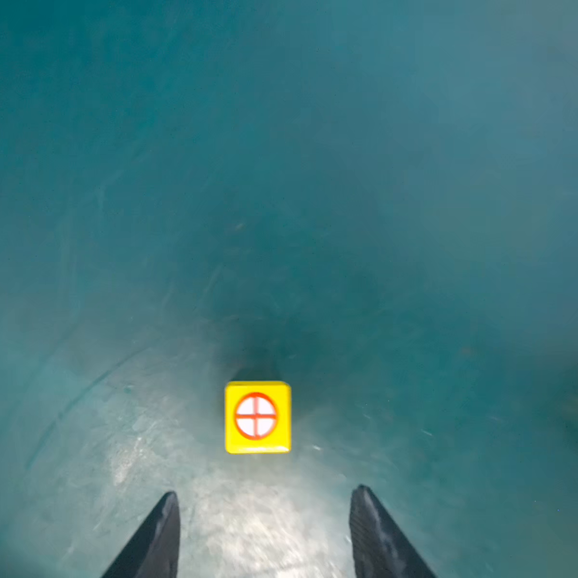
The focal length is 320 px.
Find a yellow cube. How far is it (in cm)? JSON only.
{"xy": [258, 402], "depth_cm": 14.7}
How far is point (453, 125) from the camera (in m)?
0.18
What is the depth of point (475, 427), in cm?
17.5
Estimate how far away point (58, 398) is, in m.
0.16
